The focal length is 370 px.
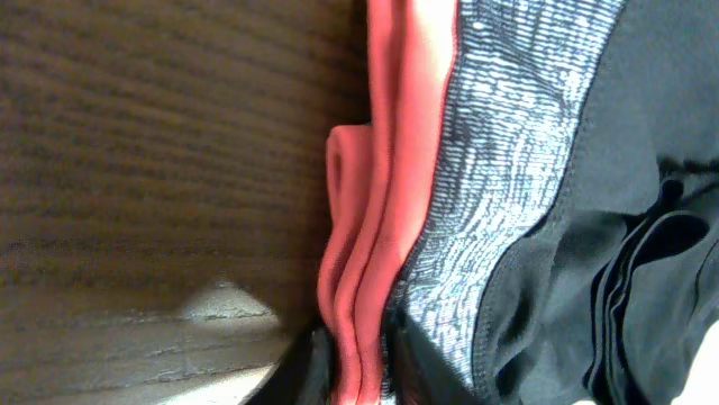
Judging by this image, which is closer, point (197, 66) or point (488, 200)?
point (197, 66)

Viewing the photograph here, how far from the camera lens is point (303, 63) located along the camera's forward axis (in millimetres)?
74

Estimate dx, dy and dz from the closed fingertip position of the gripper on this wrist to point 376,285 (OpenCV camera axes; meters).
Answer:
(0.004, -0.016, -0.017)

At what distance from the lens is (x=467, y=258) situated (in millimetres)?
91

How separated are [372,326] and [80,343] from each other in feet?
0.18

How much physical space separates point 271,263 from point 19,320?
4.4cm

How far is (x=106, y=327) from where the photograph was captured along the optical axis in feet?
0.22

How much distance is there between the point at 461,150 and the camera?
77 millimetres

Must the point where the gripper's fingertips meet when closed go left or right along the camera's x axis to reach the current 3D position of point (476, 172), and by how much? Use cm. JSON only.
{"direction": "right", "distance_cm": 2.6}

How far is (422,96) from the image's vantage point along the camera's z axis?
0.07 meters

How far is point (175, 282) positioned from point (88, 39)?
0.146ft

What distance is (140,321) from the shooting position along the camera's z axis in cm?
7.1

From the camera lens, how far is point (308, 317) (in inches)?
3.74

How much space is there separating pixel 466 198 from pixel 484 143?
0.041ft

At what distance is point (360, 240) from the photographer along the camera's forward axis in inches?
3.13

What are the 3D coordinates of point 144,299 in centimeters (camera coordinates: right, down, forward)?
(-4.2, 1.9, 7.0)

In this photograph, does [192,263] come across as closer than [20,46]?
No

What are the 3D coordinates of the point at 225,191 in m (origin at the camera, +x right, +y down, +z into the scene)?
(-0.027, -0.002, 0.073)

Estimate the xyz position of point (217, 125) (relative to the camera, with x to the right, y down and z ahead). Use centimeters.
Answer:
(-2.7, -1.5, 6.8)

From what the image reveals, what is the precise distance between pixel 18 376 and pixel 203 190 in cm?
4.4

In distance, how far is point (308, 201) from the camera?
0.09 m

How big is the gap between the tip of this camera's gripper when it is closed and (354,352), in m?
0.01

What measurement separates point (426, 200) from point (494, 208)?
21 mm

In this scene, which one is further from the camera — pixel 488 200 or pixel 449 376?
pixel 488 200
